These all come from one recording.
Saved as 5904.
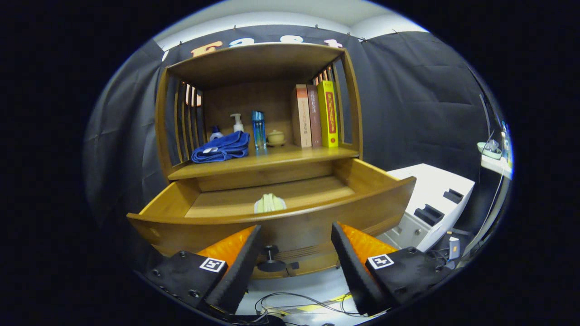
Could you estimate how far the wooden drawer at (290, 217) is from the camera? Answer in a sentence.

The wooden drawer at (290, 217) lies at roughly 0.150 m from the camera.

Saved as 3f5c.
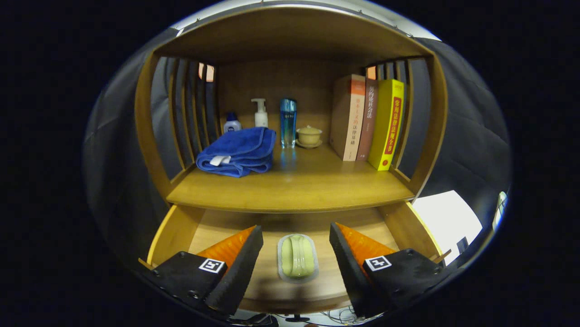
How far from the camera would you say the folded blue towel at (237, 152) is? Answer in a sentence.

The camera depth at the folded blue towel at (237, 152) is 0.318 m.

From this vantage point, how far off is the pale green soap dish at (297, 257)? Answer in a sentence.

As far as I can tell, the pale green soap dish at (297, 257) is 0.227 m from the camera.

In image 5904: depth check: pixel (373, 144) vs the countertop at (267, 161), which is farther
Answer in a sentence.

Between pixel (373, 144) and the countertop at (267, 161), the object deeper in the scene is pixel (373, 144).

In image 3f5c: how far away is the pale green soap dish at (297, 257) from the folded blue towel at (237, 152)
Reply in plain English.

Straight-line distance, the folded blue towel at (237, 152) to the pale green soap dish at (297, 257): 0.280 m.

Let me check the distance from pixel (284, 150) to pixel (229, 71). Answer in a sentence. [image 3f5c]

Taking depth into account, pixel (284, 150) and pixel (229, 71) are 0.402 m apart.

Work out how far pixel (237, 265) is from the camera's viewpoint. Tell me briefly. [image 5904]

Along the camera's viewing axis, pixel (237, 265) is 0.069 m out.

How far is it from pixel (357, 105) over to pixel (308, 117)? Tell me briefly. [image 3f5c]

Pixel (357, 105) and pixel (308, 117) sit about 0.213 m from each other.

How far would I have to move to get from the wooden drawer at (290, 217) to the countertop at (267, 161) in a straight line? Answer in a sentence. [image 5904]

The direct distance between the wooden drawer at (290, 217) and the countertop at (267, 161) works out to 0.231 m.

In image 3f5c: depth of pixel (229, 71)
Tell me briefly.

Pixel (229, 71) sits 0.384 m from the camera.

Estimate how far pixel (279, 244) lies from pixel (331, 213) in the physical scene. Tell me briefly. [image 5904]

From pixel (331, 213) to pixel (279, 244) it is 0.078 m.

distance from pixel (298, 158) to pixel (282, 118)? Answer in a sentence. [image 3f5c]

In the real scene, pixel (298, 158) and pixel (282, 118) are separated by 0.168 m, point to point.

